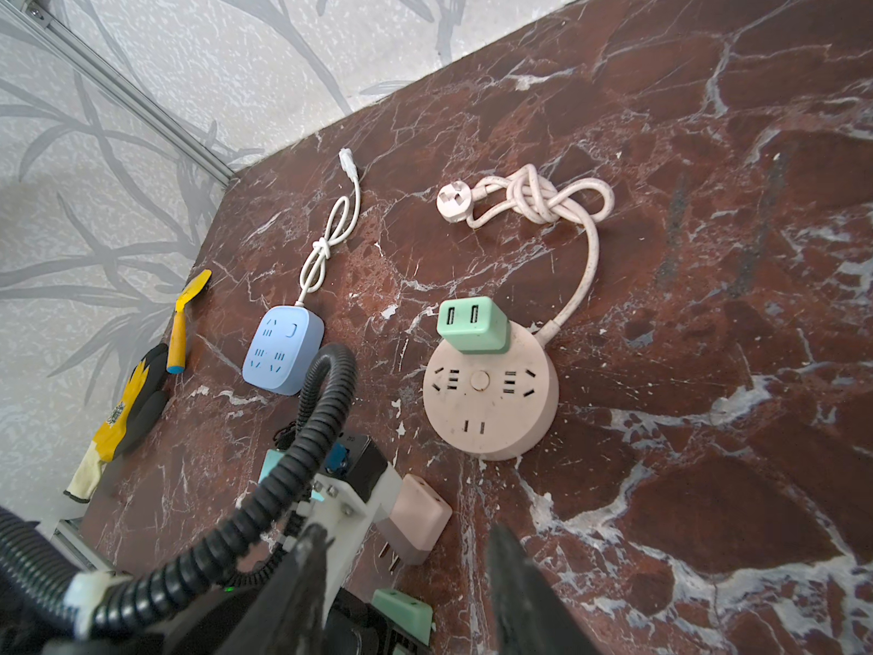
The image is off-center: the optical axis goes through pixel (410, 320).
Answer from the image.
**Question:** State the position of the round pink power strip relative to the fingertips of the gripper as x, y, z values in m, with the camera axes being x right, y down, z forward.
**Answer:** (0.066, -0.004, 0.178)

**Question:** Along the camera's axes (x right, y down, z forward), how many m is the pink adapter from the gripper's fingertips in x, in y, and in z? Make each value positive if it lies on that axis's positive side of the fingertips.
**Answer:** (0.012, 0.079, 0.176)

